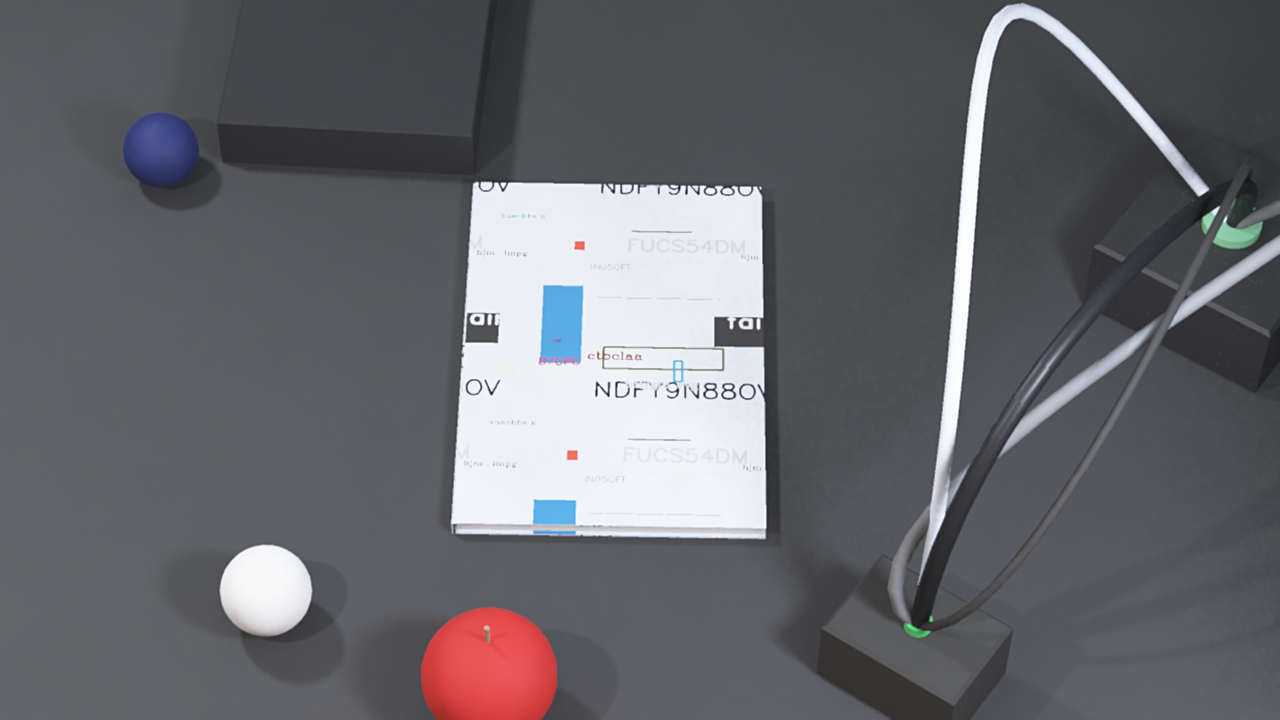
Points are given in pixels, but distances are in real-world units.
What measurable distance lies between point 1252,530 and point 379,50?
53.0 centimetres

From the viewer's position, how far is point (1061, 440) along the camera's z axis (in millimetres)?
1540

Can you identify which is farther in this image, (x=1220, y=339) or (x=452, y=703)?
(x=1220, y=339)

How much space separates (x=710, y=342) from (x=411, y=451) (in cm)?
16.3

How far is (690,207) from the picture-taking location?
5.329 feet

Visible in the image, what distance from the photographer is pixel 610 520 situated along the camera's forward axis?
1.50 metres

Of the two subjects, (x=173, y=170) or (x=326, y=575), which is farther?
(x=173, y=170)

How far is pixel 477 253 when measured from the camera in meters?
1.60

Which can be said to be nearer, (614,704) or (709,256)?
(614,704)

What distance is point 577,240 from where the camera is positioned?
1609mm

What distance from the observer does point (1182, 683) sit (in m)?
1.45

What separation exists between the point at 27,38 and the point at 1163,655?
71.5 centimetres

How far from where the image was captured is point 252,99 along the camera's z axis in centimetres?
164.0

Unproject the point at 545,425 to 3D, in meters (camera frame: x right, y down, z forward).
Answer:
(-0.047, 0.033, 1.532)

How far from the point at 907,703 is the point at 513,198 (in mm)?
373

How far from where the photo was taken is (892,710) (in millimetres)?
1430

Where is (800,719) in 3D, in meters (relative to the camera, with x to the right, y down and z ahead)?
(0.075, 0.167, 1.436)
